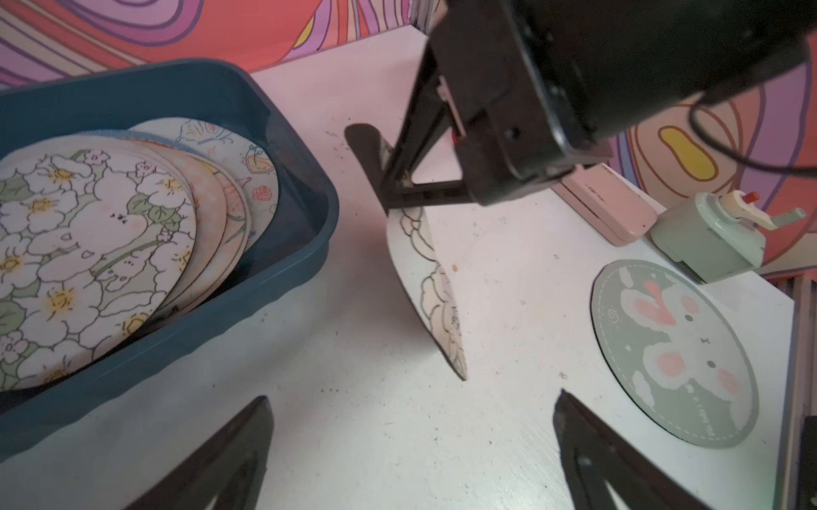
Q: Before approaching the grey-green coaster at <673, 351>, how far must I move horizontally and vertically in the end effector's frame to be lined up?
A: Go 27.0cm to the right and 13.0cm down.
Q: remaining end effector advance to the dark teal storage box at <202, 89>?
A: It's 27.5cm.
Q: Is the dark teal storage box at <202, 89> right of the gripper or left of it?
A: Looks like left.
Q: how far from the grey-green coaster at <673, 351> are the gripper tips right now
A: It measures 33.7cm.
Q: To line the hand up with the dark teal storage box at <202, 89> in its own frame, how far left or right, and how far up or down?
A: Shift 21.7cm to the left and 9.4cm up.
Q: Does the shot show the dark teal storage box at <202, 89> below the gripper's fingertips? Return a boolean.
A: False.
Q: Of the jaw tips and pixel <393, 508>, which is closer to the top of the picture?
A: The jaw tips are closer to the top edge than pixel <393, 508>.
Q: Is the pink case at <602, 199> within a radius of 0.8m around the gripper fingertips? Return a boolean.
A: True
